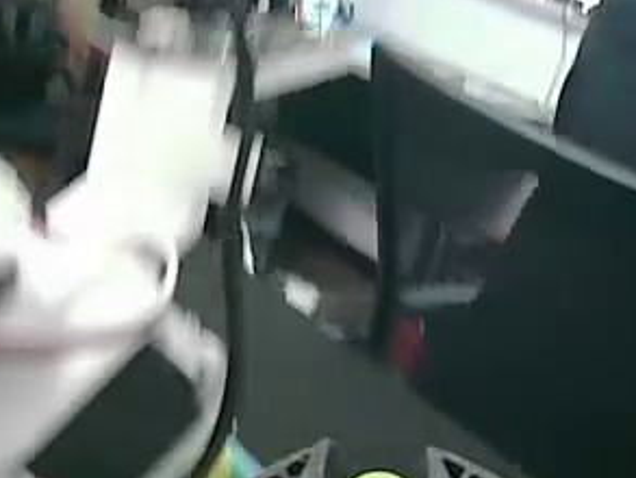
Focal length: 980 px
Q1. Is the distance from the camera to point (x=580, y=170) smaller than the distance from the camera to point (x=294, y=370)? Write 1 for yes and 0 for no.
A1. 0

Q2. Report the depth value at point (x=265, y=303). [cm]
A2. 64.4

Q3. Tell me how far into the scene point (x=380, y=379) sits, measured from the camera. [cm]
A3. 59.7

